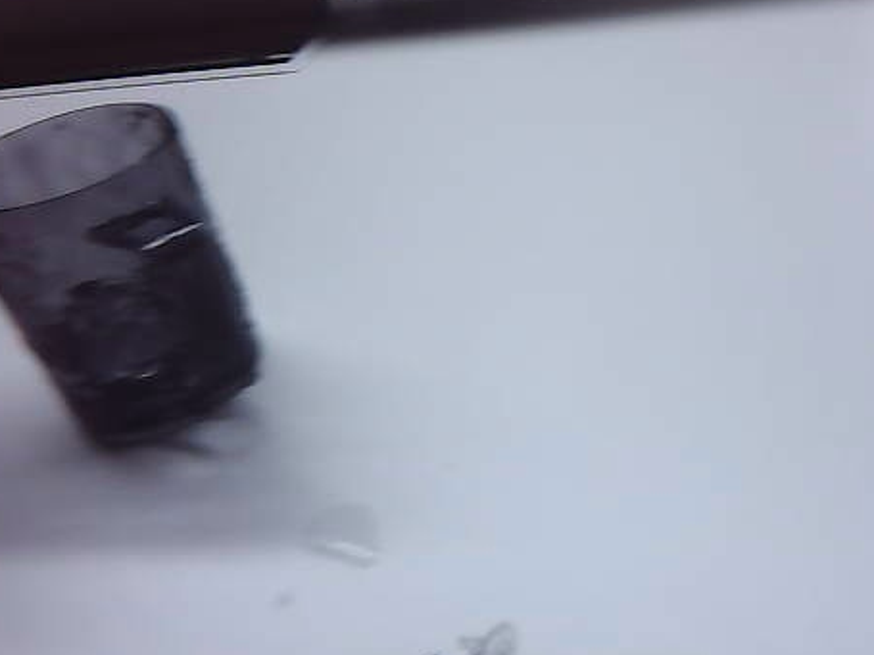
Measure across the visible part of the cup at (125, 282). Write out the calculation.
Actual span ≈ 12.3 cm
Endpoints: (33, 123), (205, 421)
Apparent span = √((205 - 33)² + (421 - 123)²) = 344 px
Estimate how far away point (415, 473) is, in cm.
28.4
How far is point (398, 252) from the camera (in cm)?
39.6
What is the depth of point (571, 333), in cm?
33.0
